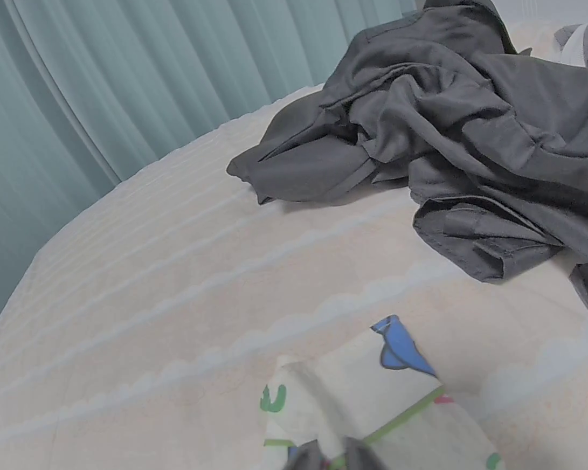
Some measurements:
In this image, the depth of the spot at pixel 470,123 is roughly 14.5 centimetres.
In this image, the depth of the spot at pixel 490,407 is roughly 7.7 centimetres.
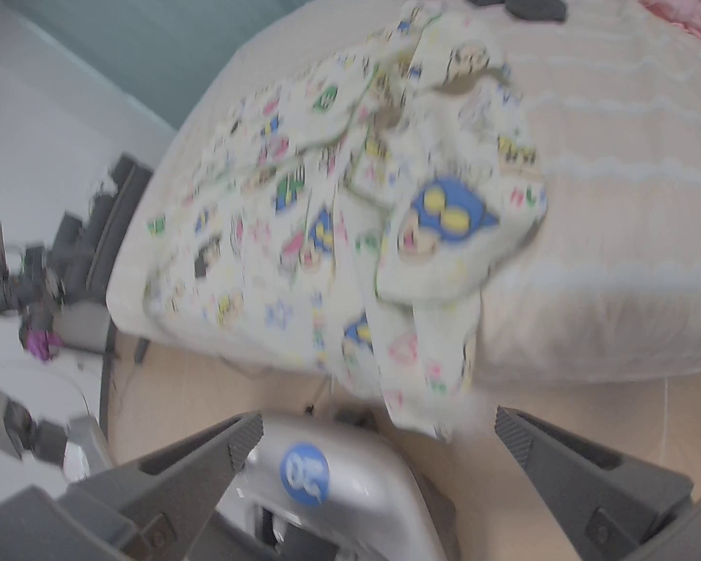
In this image, the depth of the spot at pixel 338,395 is roughly 62.7 centimetres.
In this image, the depth of the spot at pixel 211,266 is roughly 28.4 centimetres.
